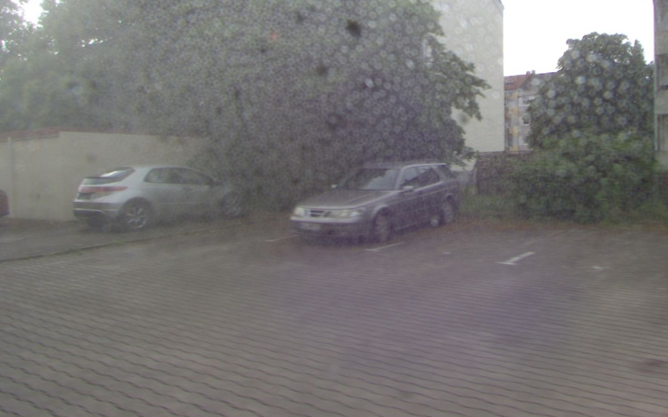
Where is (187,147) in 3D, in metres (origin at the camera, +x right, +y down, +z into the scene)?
(-4.46, -1.85, 18.10)

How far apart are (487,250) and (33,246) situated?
8.44 metres

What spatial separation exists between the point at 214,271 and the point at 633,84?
52.4m

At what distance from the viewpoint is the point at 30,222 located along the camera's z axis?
15.6m

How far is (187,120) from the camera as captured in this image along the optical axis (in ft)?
60.8

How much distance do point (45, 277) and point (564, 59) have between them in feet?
166

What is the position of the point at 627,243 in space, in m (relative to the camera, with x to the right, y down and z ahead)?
(5.07, 0.60, 9.07)

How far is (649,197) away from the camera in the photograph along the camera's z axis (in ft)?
38.8

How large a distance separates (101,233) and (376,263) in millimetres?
7224

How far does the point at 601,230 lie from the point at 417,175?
3967 mm

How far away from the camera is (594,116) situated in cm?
4915

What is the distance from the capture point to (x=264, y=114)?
1656 centimetres

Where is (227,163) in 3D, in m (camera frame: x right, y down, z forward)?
(-3.33, -1.41, 18.34)

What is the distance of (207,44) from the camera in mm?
16029

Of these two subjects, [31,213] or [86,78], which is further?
[86,78]

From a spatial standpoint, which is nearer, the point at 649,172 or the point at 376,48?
the point at 649,172

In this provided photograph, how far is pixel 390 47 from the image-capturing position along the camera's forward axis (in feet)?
47.0

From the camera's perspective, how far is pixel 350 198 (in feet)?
34.2

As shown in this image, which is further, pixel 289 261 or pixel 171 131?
pixel 171 131

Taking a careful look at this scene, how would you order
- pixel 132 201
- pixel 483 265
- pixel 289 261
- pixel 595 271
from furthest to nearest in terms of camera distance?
1. pixel 132 201
2. pixel 289 261
3. pixel 483 265
4. pixel 595 271

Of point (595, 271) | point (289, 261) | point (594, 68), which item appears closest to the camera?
point (595, 271)

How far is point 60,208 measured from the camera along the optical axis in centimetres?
1578

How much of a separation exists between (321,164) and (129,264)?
26.6ft
